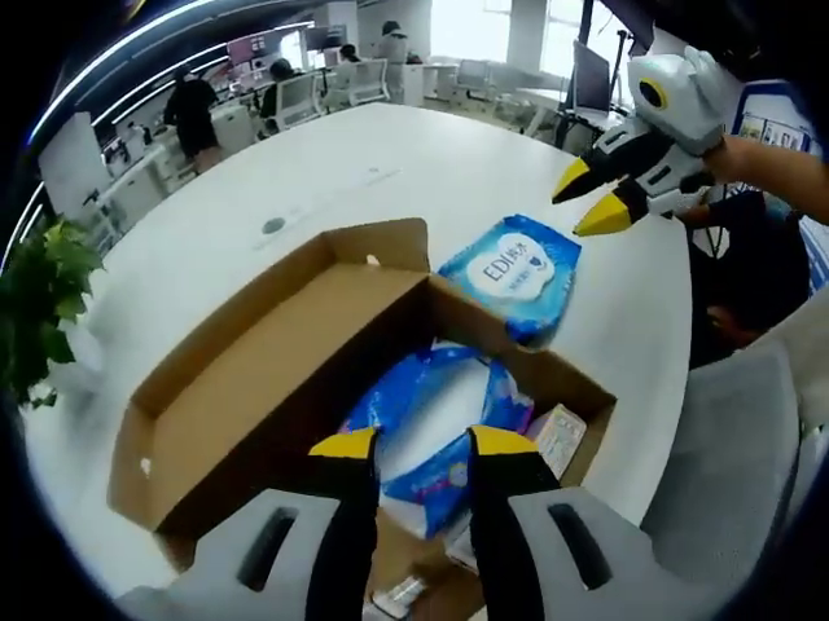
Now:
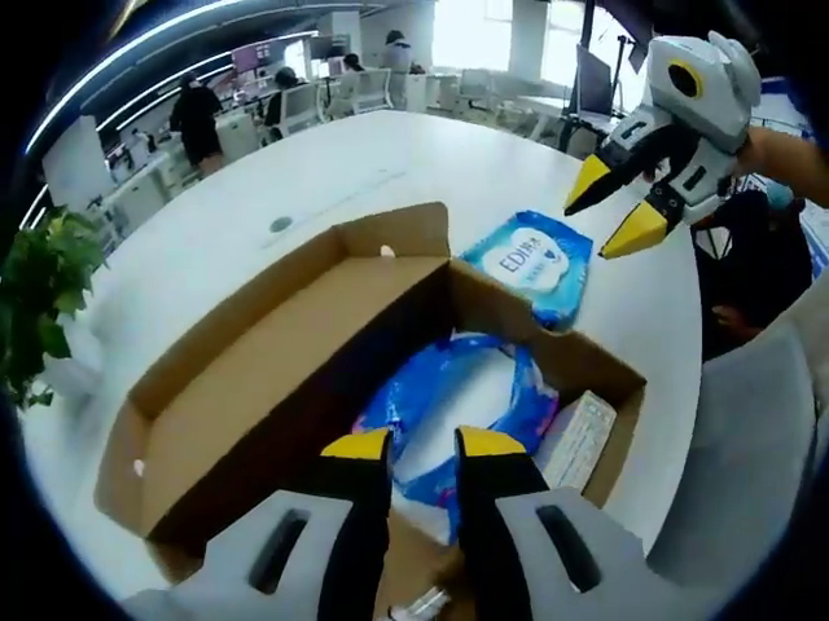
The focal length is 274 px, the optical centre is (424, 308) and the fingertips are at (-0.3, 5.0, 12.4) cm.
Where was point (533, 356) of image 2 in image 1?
[507, 368]
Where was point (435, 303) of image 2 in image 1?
[416, 316]
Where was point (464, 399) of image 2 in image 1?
[440, 407]
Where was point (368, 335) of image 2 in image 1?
[354, 345]
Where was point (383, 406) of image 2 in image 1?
[366, 412]
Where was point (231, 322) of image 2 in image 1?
[227, 327]
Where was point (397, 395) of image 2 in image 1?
[377, 403]
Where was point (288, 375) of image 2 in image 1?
[282, 381]
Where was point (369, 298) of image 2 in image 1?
[355, 310]
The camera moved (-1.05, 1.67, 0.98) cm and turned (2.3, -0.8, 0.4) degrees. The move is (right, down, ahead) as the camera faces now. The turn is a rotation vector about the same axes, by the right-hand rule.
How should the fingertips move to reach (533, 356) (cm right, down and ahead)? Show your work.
Match in image 1: (507, 368)
Lens distortion: small
Without the rotation = (507, 368) rotated by (-2.3, 0.8, -0.4) degrees = (512, 379)
Disparity in y = 379 - 356 = 23 px
Pixels from centre = 379 - 308 = 71 px
Depth = (focal length · move down - pixels from centre · move ahead) / disparity = (274 · 1.67 - 71 · 0.98) / 23 = (457.58 - 69.58) / 23 = 388 / 23 = 16.9 cm
Right of the camera ≈ 7.1 cm
Down from the camera ≈ 3.2 cm
Offset = (right, down, depth) - fingertips = (7.1, 3.2, 16.9) - (-0.3, 5.0, 12.4) = (7.4, -1.8, 4.5) cm
Would closing now pinch that exact spot? no
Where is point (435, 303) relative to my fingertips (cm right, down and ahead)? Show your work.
Match in image 1: (416, 316)
Lens distortion: small
Without the rotation = (416, 316) rotated by (-2.3, 0.8, -0.4) degrees = (420, 327)
Disparity in y = 327 - 303 = 24 px
Pixels from centre = 327 - 308 = 19 px
Depth = (focal length · move down - pixels from centre · move ahead) / disparity = (274 · 1.67 - 19 · 0.98) / 24 = (457.58 - 18.62) / 24 = 438.96 / 24 = 18.3 cm
Right of the camera = (x - centre x) · depth / focal length = (435 - 424) · 18.3 / 274 = 0.7 cm
Down from the camera = (y - centre y) · depth / focal length = (303 - 308) · 18.3 / 274 = -0.3 cm
Offset = (right, down, depth) - fingertips = (0.7, -0.3, 18.3) - (-0.3, 5.0, 12.4) = (1.0, -5.3, 5.9) cm
Would closing now pinch that exact spot? no
